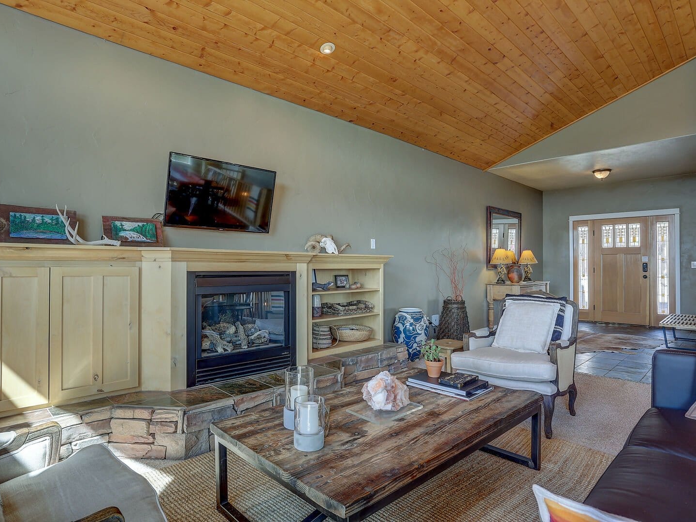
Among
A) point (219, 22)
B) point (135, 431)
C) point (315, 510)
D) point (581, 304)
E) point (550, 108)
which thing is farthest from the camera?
point (581, 304)

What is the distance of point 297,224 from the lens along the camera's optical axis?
3857 mm

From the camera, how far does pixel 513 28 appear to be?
345 cm

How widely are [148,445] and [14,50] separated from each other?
7.94 ft

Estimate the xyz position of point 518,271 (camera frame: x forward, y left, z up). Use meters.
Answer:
(6.39, -2.57, -0.16)

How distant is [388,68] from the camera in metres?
3.57

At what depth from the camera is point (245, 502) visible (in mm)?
1911

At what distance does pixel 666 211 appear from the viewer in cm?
682

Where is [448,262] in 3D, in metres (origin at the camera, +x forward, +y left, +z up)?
(5.64, -1.34, -0.02)

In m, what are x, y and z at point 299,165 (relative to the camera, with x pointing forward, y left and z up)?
(3.88, 0.45, 0.89)

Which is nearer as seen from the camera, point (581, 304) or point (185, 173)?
point (185, 173)

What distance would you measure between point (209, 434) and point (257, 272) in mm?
1158

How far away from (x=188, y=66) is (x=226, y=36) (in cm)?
44

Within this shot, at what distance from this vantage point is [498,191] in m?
6.70

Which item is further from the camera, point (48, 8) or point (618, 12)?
point (618, 12)

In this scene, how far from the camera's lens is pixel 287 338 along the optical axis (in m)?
3.30

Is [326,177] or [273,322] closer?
[273,322]

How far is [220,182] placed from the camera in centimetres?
318

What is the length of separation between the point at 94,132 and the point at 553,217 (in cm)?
763

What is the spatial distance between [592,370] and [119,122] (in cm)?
480

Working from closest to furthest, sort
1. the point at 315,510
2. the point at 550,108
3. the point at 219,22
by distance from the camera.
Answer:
the point at 315,510 < the point at 219,22 < the point at 550,108

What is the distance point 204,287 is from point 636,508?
2.45 m

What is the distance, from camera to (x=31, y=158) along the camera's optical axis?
246cm
